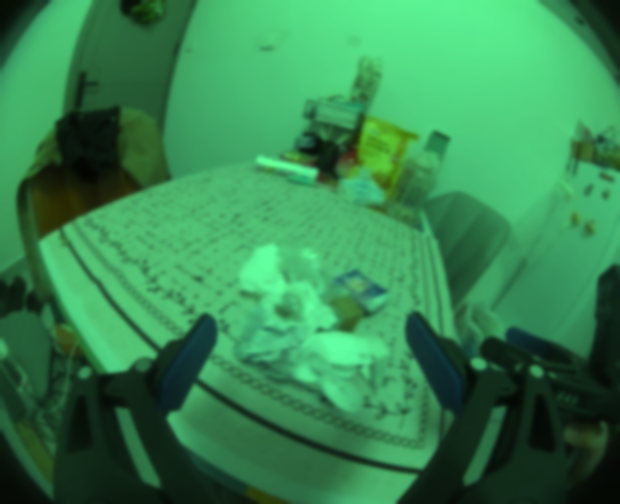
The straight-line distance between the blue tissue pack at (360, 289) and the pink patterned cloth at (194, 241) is 26.4 cm.
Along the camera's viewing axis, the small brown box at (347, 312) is 24.7 cm out.
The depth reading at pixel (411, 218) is 69.7 cm.
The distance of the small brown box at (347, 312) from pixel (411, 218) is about 55.5 cm.
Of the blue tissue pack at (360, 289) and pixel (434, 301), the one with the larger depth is pixel (434, 301).
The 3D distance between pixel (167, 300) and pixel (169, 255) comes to 8.7 cm.
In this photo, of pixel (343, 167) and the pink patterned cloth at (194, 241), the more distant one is pixel (343, 167).
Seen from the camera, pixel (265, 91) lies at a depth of 112.3 cm.
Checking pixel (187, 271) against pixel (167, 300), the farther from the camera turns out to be pixel (187, 271).
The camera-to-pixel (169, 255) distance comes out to 30.2 cm.
